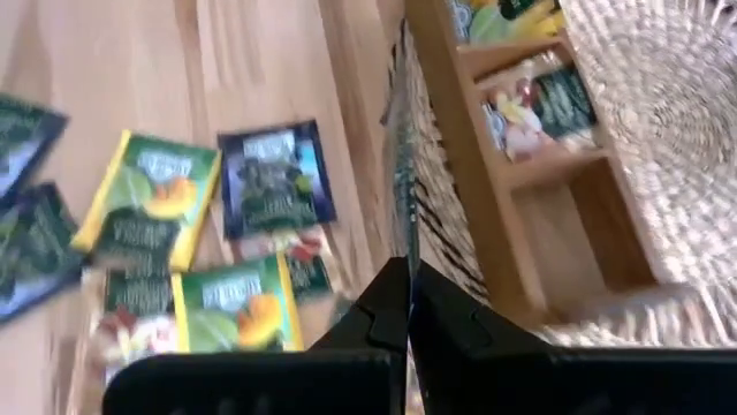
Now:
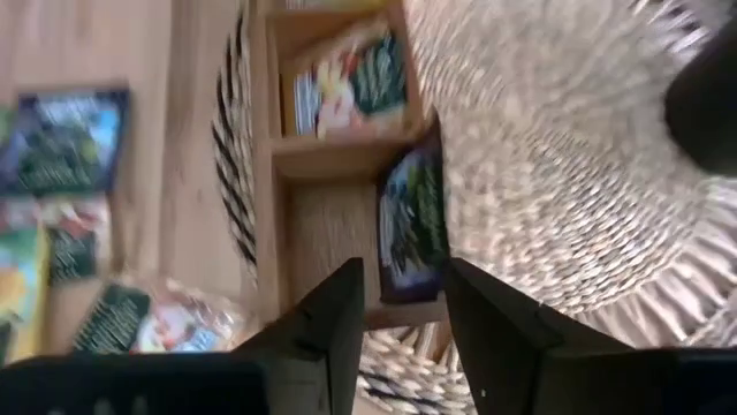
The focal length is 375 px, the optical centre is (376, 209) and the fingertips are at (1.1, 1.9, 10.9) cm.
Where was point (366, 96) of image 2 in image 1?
[553, 119]
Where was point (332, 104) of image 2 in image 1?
[518, 127]
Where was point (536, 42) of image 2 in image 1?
[637, 57]
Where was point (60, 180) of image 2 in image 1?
[284, 212]
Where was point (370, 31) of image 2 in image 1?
[543, 63]
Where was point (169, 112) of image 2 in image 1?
[349, 139]
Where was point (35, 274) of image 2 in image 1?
[285, 297]
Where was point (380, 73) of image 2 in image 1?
[562, 100]
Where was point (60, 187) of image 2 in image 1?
[285, 218]
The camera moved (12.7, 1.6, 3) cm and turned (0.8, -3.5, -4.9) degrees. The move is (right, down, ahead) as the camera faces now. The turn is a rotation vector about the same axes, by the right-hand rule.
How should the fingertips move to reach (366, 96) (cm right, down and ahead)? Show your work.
Same point in image 1: (553, 119)
Lens distortion: small
Without the rotation = (553, 119) rotated by (-0.8, 3.5, 4.9) degrees = (588, 139)
Disparity in x = 588 - 366 = 222 px
Pixels from centre = 588 - 376 = 212 px
Depth = (focal length × move right - pixels from centre × move ahead) / disparity = (375 × 12.7 - 212 × 3) / 222 = (4762.5 - 636) / 222 = 4126.5 / 222 = 18.6 cm
Right of the camera = (x - centre x) × depth / focal length = (366 - 376) × 18.6 / 375 = -0.5 cm
Down from the camera = (y - centre y) × depth / focal length = (96 - 209) × 18.6 / 375 = -5.6 cm
Offset = (right, down, depth) - fingertips = (-0.5, -5.6, 18.6) - (1.1, 1.9, 10.9) = (-1.6, -7.5, 7.7) cm
Between the fingers? no
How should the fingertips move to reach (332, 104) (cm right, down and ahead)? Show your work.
Same point in image 1: (518, 127)
Lens distortion: small
Without the rotation = (518, 127) rotated by (-0.8, 3.5, 4.9) degrees = (551, 144)
Disparity in x = 551 - 332 = 219 px
Pixels from centre = 551 - 376 = 175 px
Depth = (focal length × move right - pixels from centre × move ahead) / disparity = (375 × 12.7 - 175 × 3) / 219 = (4762.5 - 525) / 219 = 4237.5 / 219 = 19.3 cm
Right of the camera = (x - centre x) × depth / focal length = (332 - 376) × 19.3 / 375 = -2.3 cm
Down from the camera = (y - centre y) × depth / focal length = (104 - 209) × 19.3 / 375 = -5.4 cm
Offset = (right, down, depth) - fingertips = (-2.3, -5.4, 19.3) - (1.1, 1.9, 10.9) = (-3.4, -7.3, 8.4) cm
Between the fingers? no
